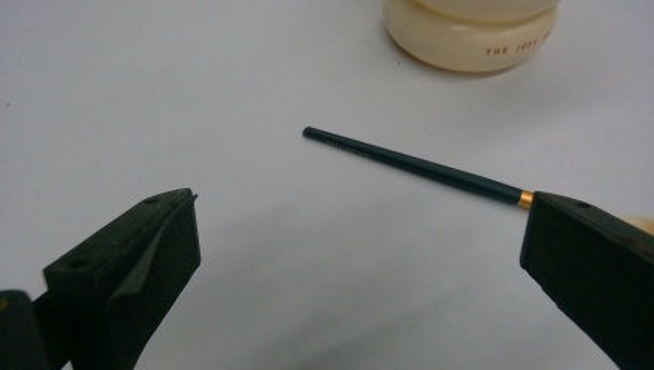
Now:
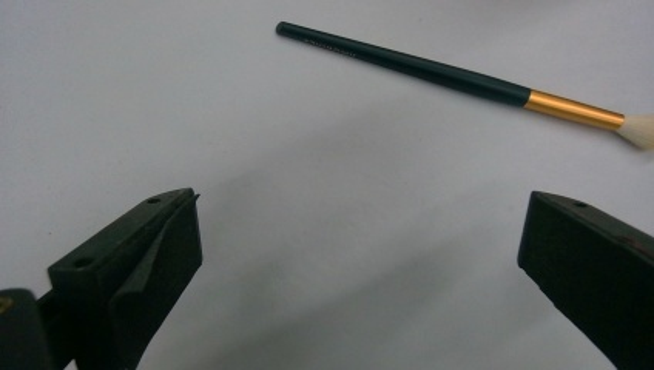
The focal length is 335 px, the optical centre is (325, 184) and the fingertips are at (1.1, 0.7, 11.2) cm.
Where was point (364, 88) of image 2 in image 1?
[377, 184]
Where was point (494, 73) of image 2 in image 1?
[489, 175]
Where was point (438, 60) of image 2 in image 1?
[443, 164]
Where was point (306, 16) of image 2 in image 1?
[328, 122]
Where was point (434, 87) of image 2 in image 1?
[438, 185]
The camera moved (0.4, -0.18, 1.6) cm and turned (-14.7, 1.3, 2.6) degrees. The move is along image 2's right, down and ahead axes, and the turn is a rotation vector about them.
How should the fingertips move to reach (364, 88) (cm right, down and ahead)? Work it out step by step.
In image 1: (377, 184)
Lens distortion: small
With the camera's turn undone = (377, 184) rotated by (14.7, -1.3, -2.6) degrees = (369, 94)
Disparity in y = 94 − 88 = 6 px, too small to triangulate
Depth ≈ 13.7 cm
Right of the camera = (x − centre x) × depth / focal length = (364 − 325) × 13.7 / 335 = 1.6 cm
Down from the camera = (y − centre y) × depth / focal length = (88 − 184) × 13.7 / 335 = -3.9 cm
Offset = (right, down, depth) − fingertips = (1.6, -3.9, 13.7) − (1.1, 0.7, 11.2) = (0.5, -4.6, 2.5) cm
Is that point where the fingertips would close? no
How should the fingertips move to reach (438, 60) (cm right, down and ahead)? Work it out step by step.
In image 1: (443, 164)
Lens distortion: small
With the camera's turn undone = (443, 164) rotated by (14.7, -1.3, -2.6) degrees = (437, 69)
Disparity in y = 69 − 60 = 9 px, too small to triangulate
Depth ≈ 14.1 cm
Right of the camera = (x − centre x) × depth / focal length = (438 − 325) × 14.1 / 335 = 4.8 cm
Down from the camera = (y − centre y) × depth / focal length = (60 − 184) × 14.1 / 335 = -5.2 cm
Offset = (right, down, depth) − fingertips = (4.8, -5.2, 14.1) − (1.1, 0.7, 11.2) = (3.7, -5.9, 2.9) cm
Is that point where the fingertips would close? no
